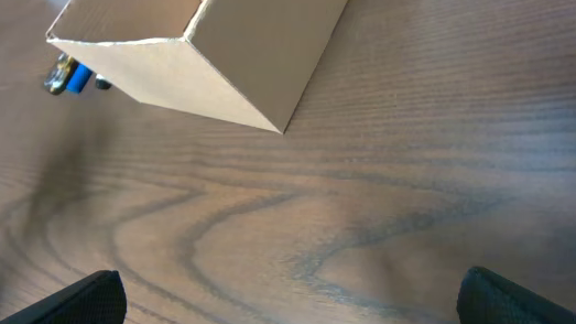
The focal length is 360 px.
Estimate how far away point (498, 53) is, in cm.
20.1
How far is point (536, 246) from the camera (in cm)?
15.4
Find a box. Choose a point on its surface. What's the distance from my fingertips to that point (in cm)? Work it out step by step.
Where the fingertips would meet: at (286, 296), depth ≈ 9.5 cm
Box: at (204, 38), depth ≈ 18.5 cm
Forward = object depth - fingertip depth = 18.5 - 9.5 = 9.0 cm
Right of the fingertips ≈ -4.3 cm
Down from the fingertips ≈ -10.0 cm
Total distance = √(forward² + right² + down²) = √(9.0² + (-4.3)² + (-10.0)²) = 14.1 cm
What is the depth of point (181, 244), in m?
0.26
